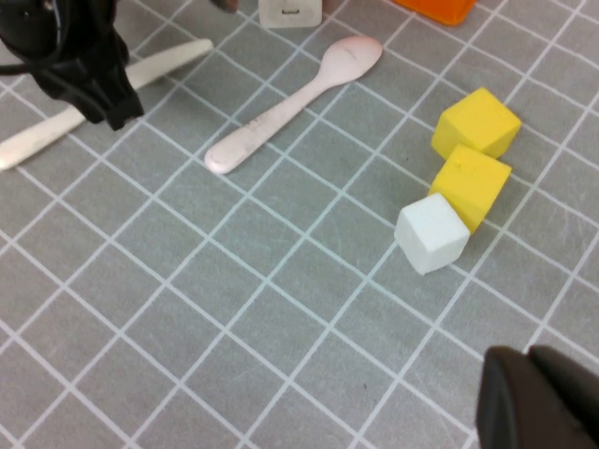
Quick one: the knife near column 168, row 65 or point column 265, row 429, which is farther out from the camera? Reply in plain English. For point column 265, row 429 versus the knife near column 168, row 65, the deeper object is the knife near column 168, row 65.
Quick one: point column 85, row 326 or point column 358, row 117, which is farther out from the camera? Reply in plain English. For point column 358, row 117 versus point column 85, row 326, the deeper object is point column 358, row 117.
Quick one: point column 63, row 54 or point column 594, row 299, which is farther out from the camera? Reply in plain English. For point column 594, row 299 versus point column 63, row 54, the deeper object is point column 594, row 299.
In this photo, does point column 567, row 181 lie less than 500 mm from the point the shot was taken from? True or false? True
